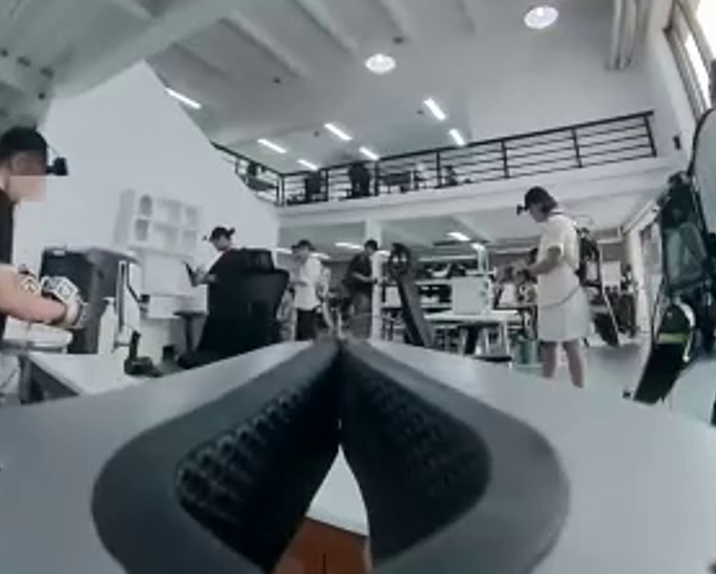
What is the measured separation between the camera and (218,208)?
550.7cm

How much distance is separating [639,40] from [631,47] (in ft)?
0.628

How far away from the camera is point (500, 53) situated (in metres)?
6.383

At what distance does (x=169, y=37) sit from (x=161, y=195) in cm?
289.8

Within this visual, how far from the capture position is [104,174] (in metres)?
3.763

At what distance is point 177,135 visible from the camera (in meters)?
4.671

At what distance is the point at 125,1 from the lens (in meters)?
1.659

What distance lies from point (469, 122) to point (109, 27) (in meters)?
6.432

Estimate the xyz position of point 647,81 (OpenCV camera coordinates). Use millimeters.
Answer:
(5079, -3077, 5224)

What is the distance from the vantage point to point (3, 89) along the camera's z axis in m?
3.034

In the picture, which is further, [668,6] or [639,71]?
[639,71]

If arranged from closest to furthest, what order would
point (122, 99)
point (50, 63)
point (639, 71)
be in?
point (50, 63) < point (122, 99) < point (639, 71)

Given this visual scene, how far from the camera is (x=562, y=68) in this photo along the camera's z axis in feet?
19.616

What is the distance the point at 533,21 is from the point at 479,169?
2.820 metres

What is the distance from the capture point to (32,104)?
9.905ft

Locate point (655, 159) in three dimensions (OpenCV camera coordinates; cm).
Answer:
(489.5, -171.0, 535.5)

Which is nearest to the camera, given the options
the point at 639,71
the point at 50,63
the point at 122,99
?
the point at 50,63

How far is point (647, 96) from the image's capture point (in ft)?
17.743

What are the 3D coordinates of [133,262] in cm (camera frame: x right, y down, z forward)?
(-190.9, -11.4, 311.9)

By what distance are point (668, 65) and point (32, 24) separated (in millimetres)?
7838

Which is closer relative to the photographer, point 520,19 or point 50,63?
point 50,63

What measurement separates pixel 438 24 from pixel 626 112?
4017 millimetres

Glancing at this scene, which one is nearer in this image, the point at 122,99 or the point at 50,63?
the point at 50,63
